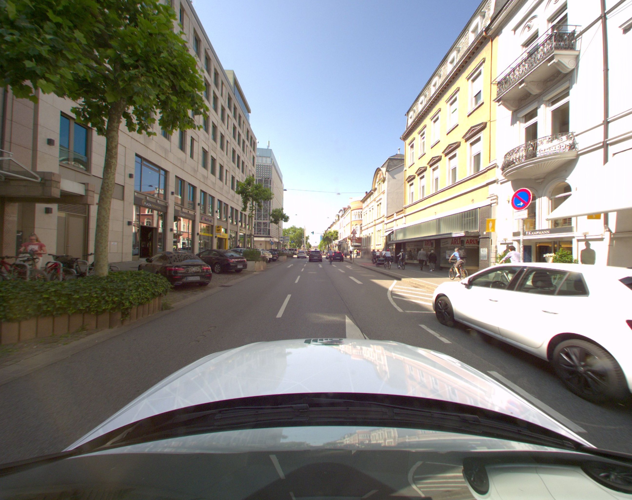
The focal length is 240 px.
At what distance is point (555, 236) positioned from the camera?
33.1 ft

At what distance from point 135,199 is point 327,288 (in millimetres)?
16237

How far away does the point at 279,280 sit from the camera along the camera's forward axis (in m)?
12.4

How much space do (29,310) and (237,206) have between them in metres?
38.3

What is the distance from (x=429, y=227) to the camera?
20.9m

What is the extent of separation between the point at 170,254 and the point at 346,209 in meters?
62.3

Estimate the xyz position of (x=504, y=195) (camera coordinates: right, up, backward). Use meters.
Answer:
(10.05, 2.84, -12.95)

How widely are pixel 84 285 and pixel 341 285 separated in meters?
8.17

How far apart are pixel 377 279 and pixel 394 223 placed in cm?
1906

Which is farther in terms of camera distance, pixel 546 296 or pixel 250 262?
pixel 250 262

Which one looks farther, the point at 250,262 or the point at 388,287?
the point at 250,262

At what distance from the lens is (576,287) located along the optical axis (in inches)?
109

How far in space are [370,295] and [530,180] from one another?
10.1m

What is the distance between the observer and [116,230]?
1566 centimetres

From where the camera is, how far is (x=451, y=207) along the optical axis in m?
18.0

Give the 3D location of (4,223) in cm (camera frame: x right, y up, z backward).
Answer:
(-1335, 104, -999)

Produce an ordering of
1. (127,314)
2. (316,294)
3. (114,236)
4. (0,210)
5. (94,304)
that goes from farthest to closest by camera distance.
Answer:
(114,236) → (0,210) → (316,294) → (127,314) → (94,304)

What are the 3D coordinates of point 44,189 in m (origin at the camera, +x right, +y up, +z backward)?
(-10.30, 2.18, -8.82)

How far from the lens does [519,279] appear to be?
3.57 meters

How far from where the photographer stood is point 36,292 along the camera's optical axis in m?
4.12

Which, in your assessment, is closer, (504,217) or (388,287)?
(388,287)

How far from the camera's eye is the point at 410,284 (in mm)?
11968

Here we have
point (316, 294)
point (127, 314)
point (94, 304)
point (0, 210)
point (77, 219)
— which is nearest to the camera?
point (94, 304)
